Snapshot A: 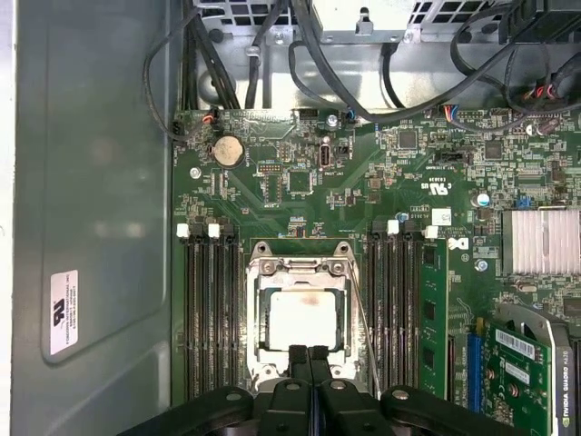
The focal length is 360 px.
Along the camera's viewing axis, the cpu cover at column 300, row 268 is 24.0 centimetres out.
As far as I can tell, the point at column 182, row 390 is 24.5 centimetres from the camera.
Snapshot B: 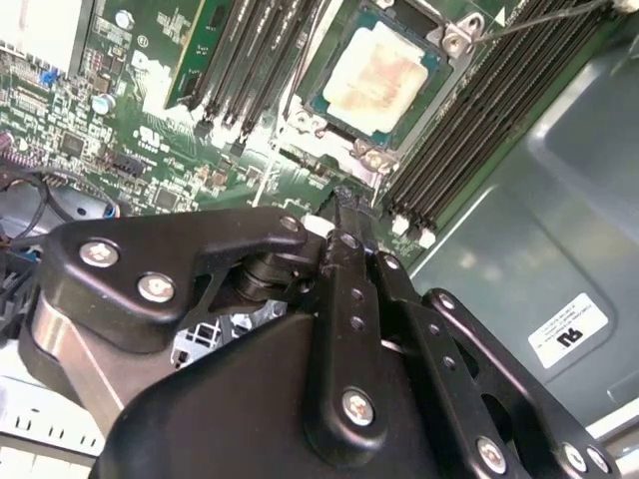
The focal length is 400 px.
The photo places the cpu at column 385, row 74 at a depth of 19.7 centimetres.
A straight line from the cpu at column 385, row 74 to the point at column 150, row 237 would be 15.8 centimetres long.
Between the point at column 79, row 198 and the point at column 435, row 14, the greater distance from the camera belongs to the point at column 79, row 198.
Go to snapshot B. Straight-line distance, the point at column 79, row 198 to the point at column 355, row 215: 20.0 centimetres.
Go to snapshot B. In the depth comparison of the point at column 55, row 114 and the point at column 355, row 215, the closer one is the point at column 355, row 215.
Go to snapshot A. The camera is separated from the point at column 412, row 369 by 23.9 centimetres.
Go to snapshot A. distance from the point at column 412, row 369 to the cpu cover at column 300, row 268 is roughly 10.1 centimetres
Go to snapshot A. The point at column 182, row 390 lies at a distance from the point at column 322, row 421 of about 16.6 centimetres.
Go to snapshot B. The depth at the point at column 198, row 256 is 8.4 centimetres.
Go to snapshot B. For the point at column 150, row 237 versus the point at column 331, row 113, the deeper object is the point at column 331, row 113.
